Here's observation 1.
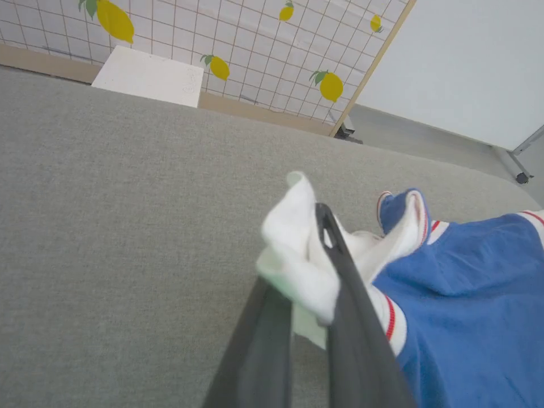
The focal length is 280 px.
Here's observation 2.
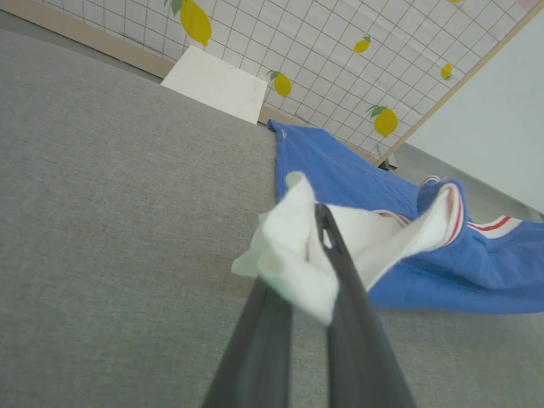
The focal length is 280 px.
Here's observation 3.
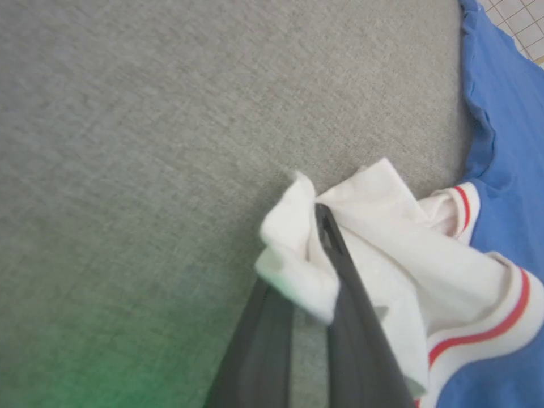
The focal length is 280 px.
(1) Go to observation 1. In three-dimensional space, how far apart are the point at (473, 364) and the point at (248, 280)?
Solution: 21 cm
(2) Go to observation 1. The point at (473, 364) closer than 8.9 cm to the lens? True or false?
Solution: False
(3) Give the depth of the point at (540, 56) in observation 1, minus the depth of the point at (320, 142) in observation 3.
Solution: 85 cm
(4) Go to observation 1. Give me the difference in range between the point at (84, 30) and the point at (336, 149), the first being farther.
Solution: 30 cm
